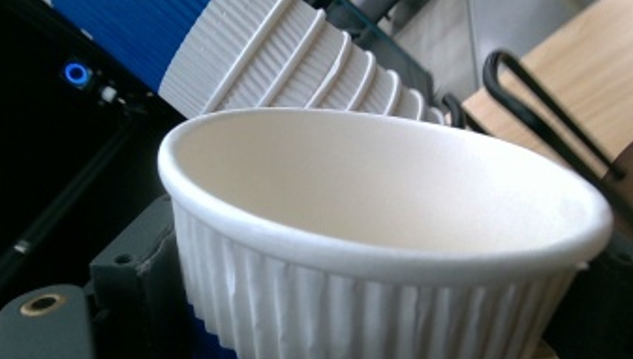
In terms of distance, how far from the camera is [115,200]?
117.7 cm

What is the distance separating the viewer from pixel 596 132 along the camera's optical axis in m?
0.285

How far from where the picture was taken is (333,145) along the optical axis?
0.092m

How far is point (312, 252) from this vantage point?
4.7 centimetres

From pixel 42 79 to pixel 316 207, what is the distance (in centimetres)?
146.4

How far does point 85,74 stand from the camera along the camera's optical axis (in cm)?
125.8

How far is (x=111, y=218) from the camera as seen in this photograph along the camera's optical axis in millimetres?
1154

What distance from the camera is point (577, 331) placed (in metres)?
0.072

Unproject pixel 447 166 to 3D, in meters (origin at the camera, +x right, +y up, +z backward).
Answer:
(0.030, 0.003, -0.094)

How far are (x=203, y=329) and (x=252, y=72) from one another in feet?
0.384

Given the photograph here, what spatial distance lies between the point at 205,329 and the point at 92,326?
0.018 metres

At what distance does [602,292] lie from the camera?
2.64 inches

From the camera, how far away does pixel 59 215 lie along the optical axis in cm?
102.1

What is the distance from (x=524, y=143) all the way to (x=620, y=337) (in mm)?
302

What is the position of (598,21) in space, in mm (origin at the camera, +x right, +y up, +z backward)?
(244, 137, -352)

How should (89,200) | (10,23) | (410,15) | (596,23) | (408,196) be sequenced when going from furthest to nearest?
(410,15)
(10,23)
(89,200)
(596,23)
(408,196)

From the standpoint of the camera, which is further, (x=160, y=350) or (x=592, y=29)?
(x=592, y=29)

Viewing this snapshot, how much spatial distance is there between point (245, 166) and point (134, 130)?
52.26 inches

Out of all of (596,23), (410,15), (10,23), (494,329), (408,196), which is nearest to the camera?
(494,329)

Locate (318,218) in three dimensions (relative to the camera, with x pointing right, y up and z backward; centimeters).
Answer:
(0.0, -0.9, -9.4)

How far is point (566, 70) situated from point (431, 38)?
246.7 cm

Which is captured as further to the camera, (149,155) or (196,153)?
(149,155)

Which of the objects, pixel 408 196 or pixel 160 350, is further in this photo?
pixel 408 196
